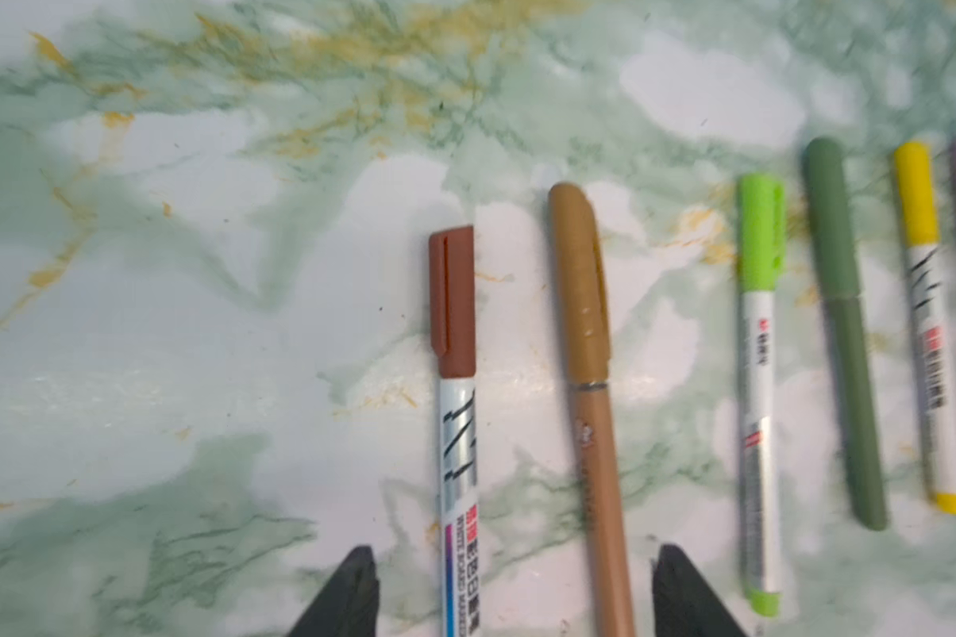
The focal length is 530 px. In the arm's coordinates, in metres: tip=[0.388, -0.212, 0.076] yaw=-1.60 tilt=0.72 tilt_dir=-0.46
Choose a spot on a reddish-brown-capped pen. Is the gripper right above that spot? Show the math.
Reddish-brown-capped pen: pixel (457, 485)
Going straight down, the gripper lands at: (431, 497)
Error right in the picture ≈ 0.007 m
Error up in the picture ≈ 0.002 m
Picture right, in the arm's axes = (cos(yaw), sin(yaw)) = (cos(-1.60), sin(-1.60)) = (-0.029, -1.000)
Picture up, in the arm's axes = (-sin(yaw), cos(yaw)) = (1.000, -0.029)
Move = error right · picture right + error up · picture up = 0.007 · (-0.029, -1.000) + 0.002 · (1.000, -0.029) = (0.002, -0.007) m
New position = tip + move = (0.388, -0.212) + (0.002, -0.007) = (0.390, -0.219) m
Length of the move = √(0.002² + (-0.007)²) = 0.007 m
Lined up (within 0.02 m)? 0.007 < 0.02, so yes
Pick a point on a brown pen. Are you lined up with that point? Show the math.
Brown pen: pixel (596, 434)
Going straight down, the gripper lands at: (431, 497)
Error right in the picture ≈ 0.047 m
Error up in the picture ≈ 0.015 m
Picture right, in the arm's axes = (cos(yaw), sin(yaw)) = (cos(-1.60), sin(-1.60)) = (-0.029, -1.000)
Picture up, in the arm's axes = (-sin(yaw), cos(yaw)) = (1.000, -0.029)
Move = error right · picture right + error up · picture up = 0.047 · (-0.029, -1.000) + 0.015 · (1.000, -0.029) = (0.014, -0.047) m
New position = tip + move = (0.388, -0.212) + (0.014, -0.047) = (0.402, -0.259) m
Length of the move = √(0.014² + (-0.047)²) = 0.049 m
Lined up (within 0.02 m)? 0.049 ≥ 0.02, so no
